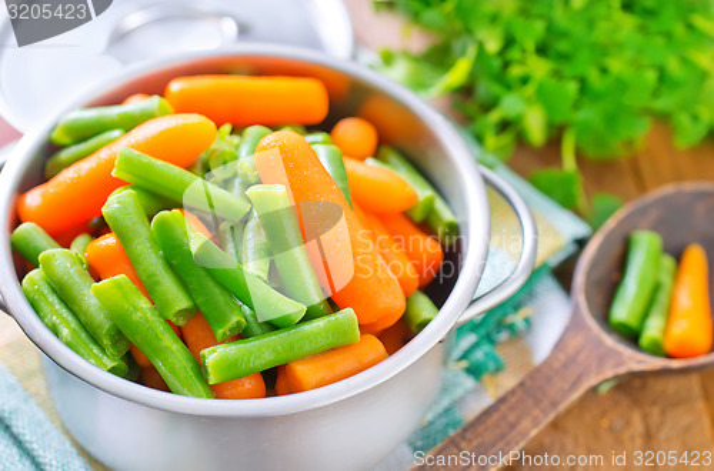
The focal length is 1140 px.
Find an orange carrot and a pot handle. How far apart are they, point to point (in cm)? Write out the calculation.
Orange carrot: pixel (97, 169), depth ≈ 34.1 cm
Pot handle: pixel (523, 259), depth ≈ 34.5 cm
Difference in the image plane ≈ 13.0 cm
Depth difference = 34.5 − 34.1 = 0.4 cm
Straight-line distance = √(difference in the image plane² + depth difference²) = √(13.0² + 0.4²) = 13.0 cm
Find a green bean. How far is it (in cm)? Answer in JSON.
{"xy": [279, 347], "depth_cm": 31.5}
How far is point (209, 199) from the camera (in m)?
0.33
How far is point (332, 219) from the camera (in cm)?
32.8
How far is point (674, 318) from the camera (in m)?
0.42
